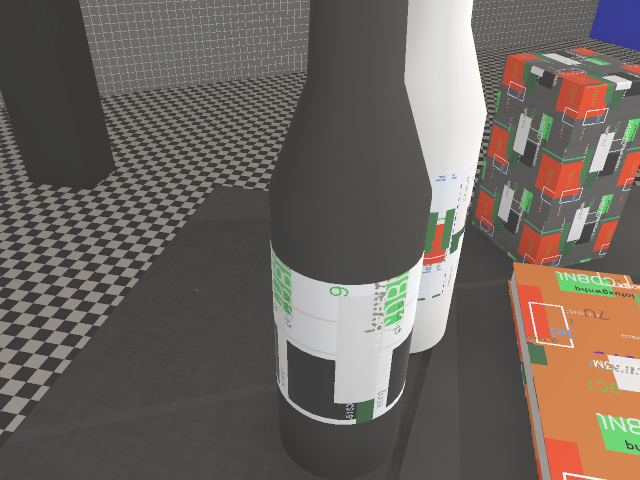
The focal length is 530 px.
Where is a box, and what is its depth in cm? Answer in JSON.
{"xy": [560, 156], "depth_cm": 32.9}
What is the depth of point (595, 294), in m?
0.333
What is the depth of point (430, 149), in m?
0.241
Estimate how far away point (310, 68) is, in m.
0.168
